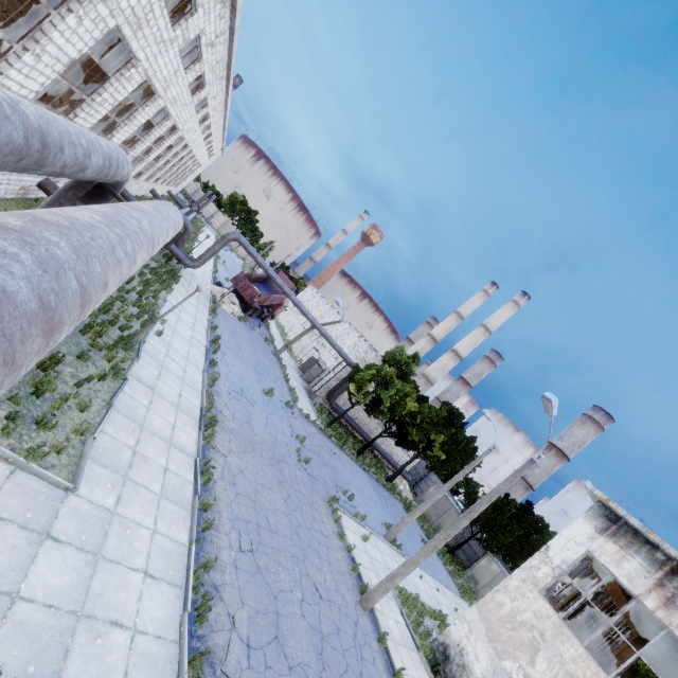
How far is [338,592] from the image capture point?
40.0 feet

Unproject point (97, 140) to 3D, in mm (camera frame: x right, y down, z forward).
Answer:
(-2863, -2360, 4027)

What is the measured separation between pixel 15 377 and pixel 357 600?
50.9ft

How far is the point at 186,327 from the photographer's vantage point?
1852 cm

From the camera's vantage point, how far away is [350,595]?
1270 cm

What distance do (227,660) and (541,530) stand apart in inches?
1554

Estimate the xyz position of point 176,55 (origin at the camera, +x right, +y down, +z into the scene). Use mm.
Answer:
(-6202, -10808, 12930)

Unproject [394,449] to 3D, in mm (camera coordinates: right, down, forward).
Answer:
(6803, 13542, 41469)

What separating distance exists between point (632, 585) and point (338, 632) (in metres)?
10.8

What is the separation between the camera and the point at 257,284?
3747cm

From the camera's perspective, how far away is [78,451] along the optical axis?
7.51 metres

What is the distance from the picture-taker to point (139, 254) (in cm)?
261

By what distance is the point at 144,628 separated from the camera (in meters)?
6.06

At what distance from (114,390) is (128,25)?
397 inches

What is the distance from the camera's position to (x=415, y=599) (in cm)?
1742

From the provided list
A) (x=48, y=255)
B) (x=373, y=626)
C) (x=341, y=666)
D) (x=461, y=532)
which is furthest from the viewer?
(x=461, y=532)

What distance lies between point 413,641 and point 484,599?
349cm

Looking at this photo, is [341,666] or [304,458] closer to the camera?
[341,666]

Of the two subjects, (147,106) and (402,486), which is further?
(402,486)

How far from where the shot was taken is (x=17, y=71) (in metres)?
7.64

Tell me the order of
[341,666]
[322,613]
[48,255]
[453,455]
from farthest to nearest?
[453,455] → [322,613] → [341,666] → [48,255]

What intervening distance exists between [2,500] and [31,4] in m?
10.4

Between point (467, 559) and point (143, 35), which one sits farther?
point (467, 559)
